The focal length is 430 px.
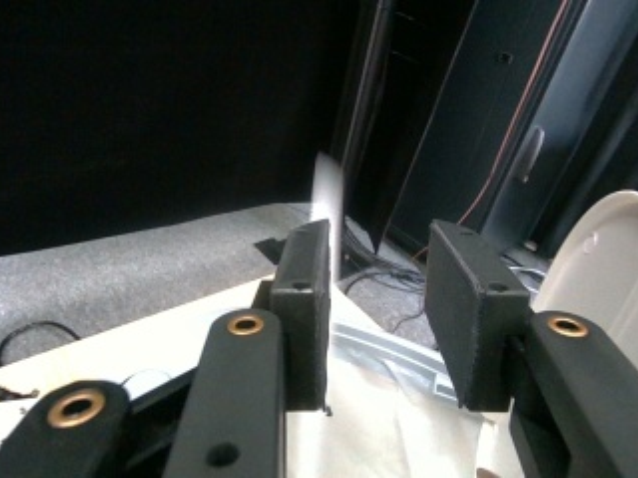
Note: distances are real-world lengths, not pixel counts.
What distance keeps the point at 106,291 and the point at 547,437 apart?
4.856 ft

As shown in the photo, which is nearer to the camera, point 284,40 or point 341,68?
point 284,40

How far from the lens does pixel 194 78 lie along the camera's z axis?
3.963 feet

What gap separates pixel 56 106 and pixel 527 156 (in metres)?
1.364

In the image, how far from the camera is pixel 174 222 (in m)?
1.450

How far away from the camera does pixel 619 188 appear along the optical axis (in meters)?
1.729

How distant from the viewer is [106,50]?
1.044 m

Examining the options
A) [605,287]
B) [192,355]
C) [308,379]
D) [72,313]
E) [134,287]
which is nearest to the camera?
[308,379]

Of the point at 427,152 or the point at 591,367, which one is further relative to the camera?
the point at 427,152

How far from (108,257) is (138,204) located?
283 millimetres

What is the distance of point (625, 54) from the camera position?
1572mm

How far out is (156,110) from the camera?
119.9 centimetres

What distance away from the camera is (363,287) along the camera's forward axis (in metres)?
1.633

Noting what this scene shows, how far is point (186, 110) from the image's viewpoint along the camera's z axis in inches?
49.14

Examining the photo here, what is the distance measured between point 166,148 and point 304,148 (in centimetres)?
50.1

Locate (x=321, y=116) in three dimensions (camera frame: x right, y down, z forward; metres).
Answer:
(0.012, -0.438, 1.549)

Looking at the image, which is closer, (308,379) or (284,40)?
(308,379)

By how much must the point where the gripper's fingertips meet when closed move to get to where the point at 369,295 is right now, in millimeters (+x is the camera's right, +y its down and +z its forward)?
(176, 204, 1491)

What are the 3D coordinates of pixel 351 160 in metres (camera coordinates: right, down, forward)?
(0.114, -0.269, 1.481)

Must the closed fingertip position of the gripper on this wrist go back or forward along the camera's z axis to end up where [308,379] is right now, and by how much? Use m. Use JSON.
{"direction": "back", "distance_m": 0.034}

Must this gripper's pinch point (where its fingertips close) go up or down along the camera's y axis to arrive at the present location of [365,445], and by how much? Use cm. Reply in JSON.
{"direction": "down", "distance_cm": 10.9}

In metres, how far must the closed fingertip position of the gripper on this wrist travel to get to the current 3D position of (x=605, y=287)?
0.079

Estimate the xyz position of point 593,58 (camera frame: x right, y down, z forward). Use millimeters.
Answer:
(902, -594, 1379)

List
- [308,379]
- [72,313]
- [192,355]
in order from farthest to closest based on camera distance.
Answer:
1. [72,313]
2. [192,355]
3. [308,379]

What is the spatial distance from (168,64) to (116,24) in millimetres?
150

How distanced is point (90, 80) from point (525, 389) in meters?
1.223

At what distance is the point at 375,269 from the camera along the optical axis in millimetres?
1738
